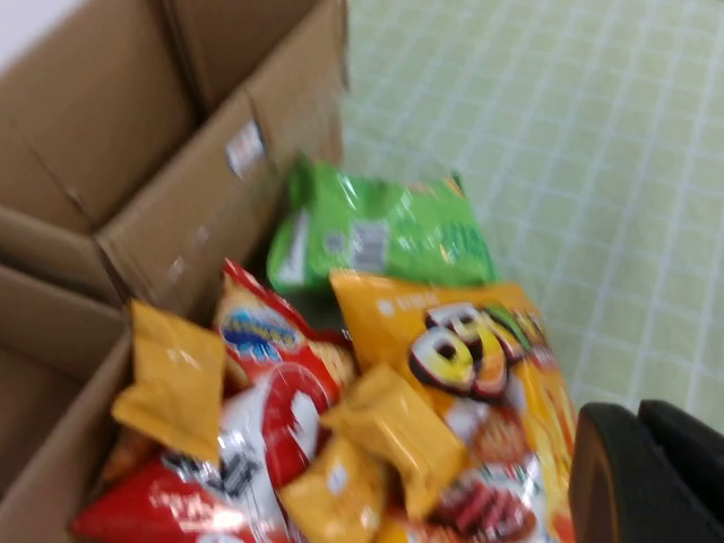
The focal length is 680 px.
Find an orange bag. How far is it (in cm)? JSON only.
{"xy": [471, 347], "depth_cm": 45.6}
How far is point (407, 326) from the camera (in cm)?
47.3
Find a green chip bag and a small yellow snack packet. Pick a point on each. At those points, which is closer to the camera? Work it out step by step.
Green chip bag: pixel (413, 232), depth ~ 54.9 cm
Small yellow snack packet: pixel (172, 404), depth ~ 38.3 cm
Depths: 38.3 < 54.9
Closer: small yellow snack packet
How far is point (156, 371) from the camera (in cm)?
38.7
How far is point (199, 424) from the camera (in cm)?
38.7
